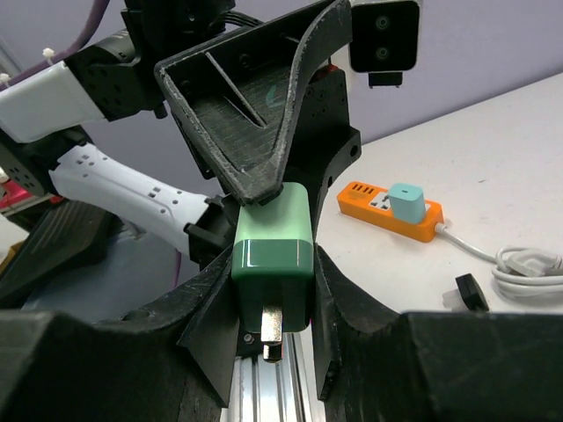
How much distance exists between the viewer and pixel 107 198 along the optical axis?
1.376ft

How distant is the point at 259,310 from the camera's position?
118 millimetres

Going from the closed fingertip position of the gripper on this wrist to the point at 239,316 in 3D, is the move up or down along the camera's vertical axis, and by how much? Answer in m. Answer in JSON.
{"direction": "down", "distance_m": 0.019}

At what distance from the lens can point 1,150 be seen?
390mm

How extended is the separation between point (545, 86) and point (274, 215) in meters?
0.744

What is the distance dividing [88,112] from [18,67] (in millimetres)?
399

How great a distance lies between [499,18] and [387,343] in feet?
2.471

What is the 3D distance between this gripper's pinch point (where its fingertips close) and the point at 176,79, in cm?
8.7

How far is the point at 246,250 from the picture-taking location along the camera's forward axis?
0.111 metres

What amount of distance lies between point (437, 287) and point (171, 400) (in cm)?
39.9

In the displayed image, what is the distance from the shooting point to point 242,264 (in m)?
0.108

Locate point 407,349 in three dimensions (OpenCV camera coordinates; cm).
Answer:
(1.1, 1.3, 3.2)

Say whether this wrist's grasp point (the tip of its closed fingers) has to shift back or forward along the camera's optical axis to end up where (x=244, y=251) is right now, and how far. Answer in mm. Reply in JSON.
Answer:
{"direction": "back", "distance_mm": 38}

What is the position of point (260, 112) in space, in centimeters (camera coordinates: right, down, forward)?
(-1.1, -4.0, 14.1)

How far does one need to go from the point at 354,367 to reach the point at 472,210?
0.488m

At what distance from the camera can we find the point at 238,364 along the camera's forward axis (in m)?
0.419

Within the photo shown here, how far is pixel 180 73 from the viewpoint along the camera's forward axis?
14.9 centimetres

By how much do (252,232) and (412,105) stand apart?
2.140 feet

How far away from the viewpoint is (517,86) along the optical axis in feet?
2.229

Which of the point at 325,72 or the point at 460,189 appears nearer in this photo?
the point at 325,72

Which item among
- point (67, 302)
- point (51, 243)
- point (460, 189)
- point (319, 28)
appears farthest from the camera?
point (51, 243)

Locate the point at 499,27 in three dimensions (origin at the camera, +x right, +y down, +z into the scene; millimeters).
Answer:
(376, -324, 609)

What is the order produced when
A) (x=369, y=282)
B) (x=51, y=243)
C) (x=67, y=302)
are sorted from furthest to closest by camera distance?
1. (x=51, y=243)
2. (x=67, y=302)
3. (x=369, y=282)

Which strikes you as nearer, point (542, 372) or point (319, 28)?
point (542, 372)

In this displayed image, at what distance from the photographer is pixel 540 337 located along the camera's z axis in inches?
1.25

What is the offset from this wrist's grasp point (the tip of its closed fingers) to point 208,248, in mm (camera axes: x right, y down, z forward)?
(-85, 26, 241)
